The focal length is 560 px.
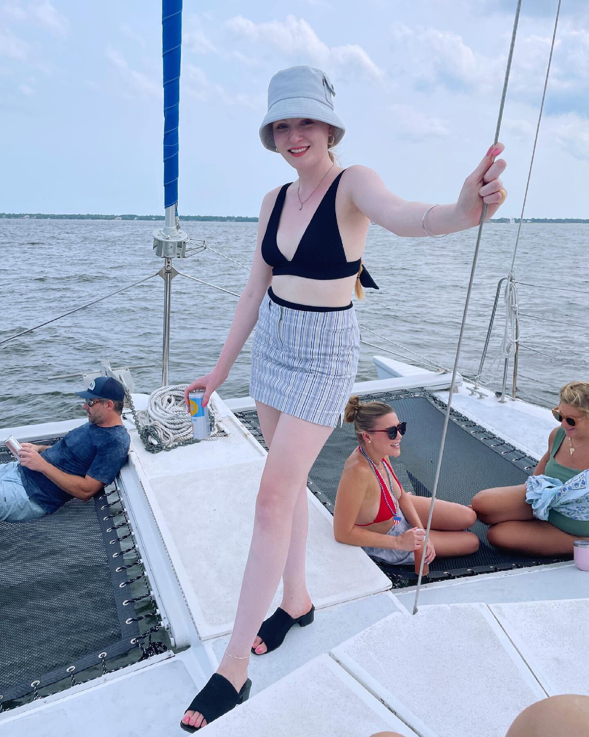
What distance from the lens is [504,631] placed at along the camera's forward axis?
4.78 ft

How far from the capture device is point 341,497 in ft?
7.17

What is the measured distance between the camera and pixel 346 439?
3486 mm

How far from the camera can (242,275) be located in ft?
65.1

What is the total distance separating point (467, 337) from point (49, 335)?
8103mm

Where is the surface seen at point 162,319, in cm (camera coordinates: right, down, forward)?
(-309, -115, 1319)

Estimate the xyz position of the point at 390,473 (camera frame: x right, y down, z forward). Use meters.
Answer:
(0.40, 0.44, 2.38)

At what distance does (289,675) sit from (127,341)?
9687mm

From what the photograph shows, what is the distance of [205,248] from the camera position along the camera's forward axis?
142 inches

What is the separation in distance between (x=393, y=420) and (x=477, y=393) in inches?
87.0

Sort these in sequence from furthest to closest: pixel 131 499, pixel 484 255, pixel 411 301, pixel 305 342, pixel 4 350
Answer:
pixel 484 255 → pixel 411 301 → pixel 4 350 → pixel 131 499 → pixel 305 342

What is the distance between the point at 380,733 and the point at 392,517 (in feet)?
4.38

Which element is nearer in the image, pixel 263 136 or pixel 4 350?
pixel 263 136

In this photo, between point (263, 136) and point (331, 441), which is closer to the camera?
point (263, 136)

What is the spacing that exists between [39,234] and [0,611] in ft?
161

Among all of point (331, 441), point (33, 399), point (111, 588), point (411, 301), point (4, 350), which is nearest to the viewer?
point (111, 588)

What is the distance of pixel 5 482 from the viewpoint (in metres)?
2.64

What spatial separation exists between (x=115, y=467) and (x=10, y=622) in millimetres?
939

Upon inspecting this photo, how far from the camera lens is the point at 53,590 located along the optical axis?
84.2 inches

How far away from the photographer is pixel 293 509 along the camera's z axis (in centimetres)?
152

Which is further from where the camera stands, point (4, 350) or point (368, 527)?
point (4, 350)

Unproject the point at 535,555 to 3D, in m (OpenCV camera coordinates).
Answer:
(1.02, 0.79, 2.40)

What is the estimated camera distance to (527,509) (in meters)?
2.51
